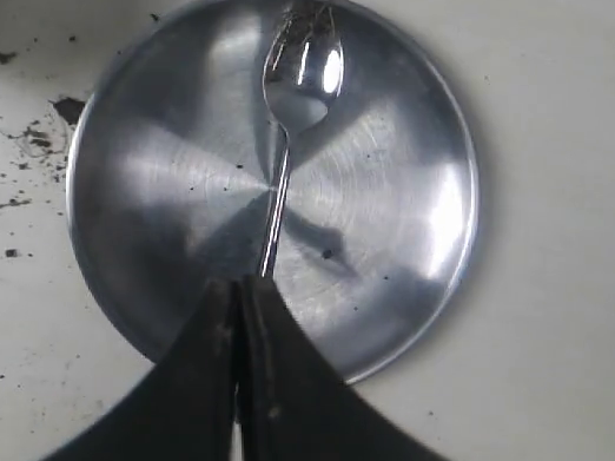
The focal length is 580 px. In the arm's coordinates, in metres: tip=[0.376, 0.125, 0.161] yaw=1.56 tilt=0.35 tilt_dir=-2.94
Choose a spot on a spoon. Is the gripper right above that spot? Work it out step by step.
Spoon: pixel (304, 67)
Going straight down, the gripper lands at: (261, 224)
Offset right in the picture ≈ 0.020 m
Offset up in the picture ≈ 0.078 m
Picture right, in the arm's axes = (cos(yaw), sin(yaw)) = (cos(1.56), sin(1.56)) = (0.011, 1.000)
Picture up, in the arm's axes = (-sin(yaw), cos(yaw)) = (-1.000, 0.011)
Move = offset right × picture right + offset up × picture up = 0.020 × (0.011, 1.000) + 0.078 × (-1.000, 0.011) = (-0.078, 0.021) m
New position = tip + move = (0.376, 0.125) + (-0.078, 0.021) = (0.298, 0.146) m
Length of the move = √((-0.078)² + 0.021²) = 0.081 m
Lined up (within 0.02 m)? 0.081 ≥ 0.02, so no
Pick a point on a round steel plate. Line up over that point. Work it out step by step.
Round steel plate: pixel (178, 136)
Going straight down, the gripper lands at: (261, 224)
Offset right in the picture ≈ -0.043 m
Offset up in the picture ≈ 0.044 m
Picture right, in the arm's axes = (cos(yaw), sin(yaw)) = (cos(1.56), sin(1.56)) = (0.011, 1.000)
Picture up, in the arm's axes = (-sin(yaw), cos(yaw)) = (-1.000, 0.011)
Move = offset right × picture right + offset up × picture up = -0.043 × (0.011, 1.000) + 0.044 × (-1.000, 0.011) = (-0.044, -0.043) m
New position = tip + move = (0.376, 0.125) + (-0.044, -0.043) = (0.332, 0.082) m
Length of the move = √((-0.044)² + (-0.043)²) = 0.062 m
Already lined up (within 0.02 m)? 0.062 ≥ 0.02, so no
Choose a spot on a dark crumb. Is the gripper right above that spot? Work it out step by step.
Dark crumb: pixel (2, 58)
Going straight down, the gripper lands at: (261, 224)
Offset right in the picture ≈ -0.136 m
Offset up in the picture ≈ 0.082 m
Picture right, in the arm's axes = (cos(yaw), sin(yaw)) = (cos(1.56), sin(1.56)) = (0.011, 1.000)
Picture up, in the arm's axes = (-sin(yaw), cos(yaw)) = (-1.000, 0.011)
Move = offset right × picture right + offset up × picture up = -0.136 × (0.011, 1.000) + 0.082 × (-1.000, 0.011) = (-0.083, -0.135) m
New position = tip + move = (0.376, 0.125) + (-0.083, -0.135) = (0.293, -0.010) m
Length of the move = √((-0.083)² + (-0.135)²) = 0.158 m
Lined up (within 0.02 m)? 0.158 ≥ 0.02, so no
